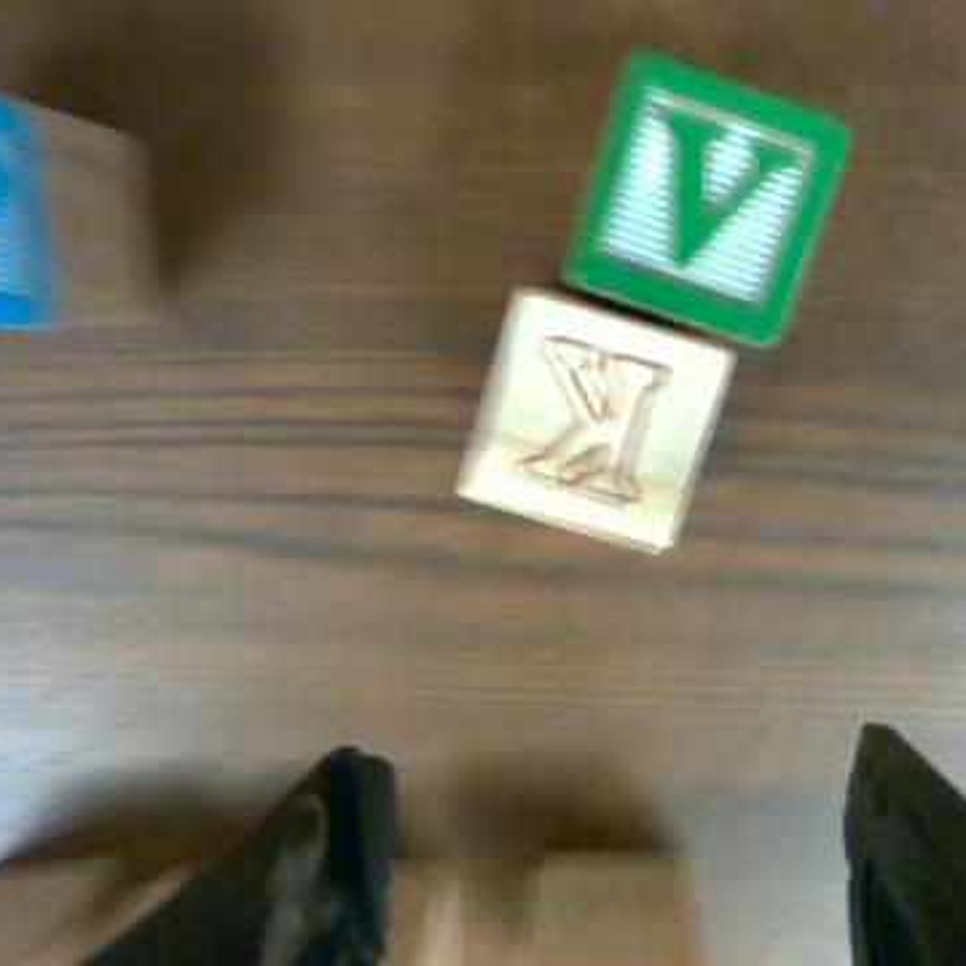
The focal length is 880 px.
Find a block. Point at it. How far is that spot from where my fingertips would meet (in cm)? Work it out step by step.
Where the fingertips would meet: pixel (579, 793), depth ≈ 9.5 cm
Block: pixel (723, 159), depth ≈ 11.5 cm
Ahead = object depth − fingertip depth = 11.5 − 9.5 = 2.0 cm
Right of the fingertips ≈ 1.9 cm
Down from the fingertips ≈ -7.7 cm
Straight-line distance = √(ahead² + right² + down²) = √(2.0² + 1.9² + (-7.7)²) = 8.2 cm
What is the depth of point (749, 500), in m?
0.156
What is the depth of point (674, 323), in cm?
12.5
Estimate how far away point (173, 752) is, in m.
0.169
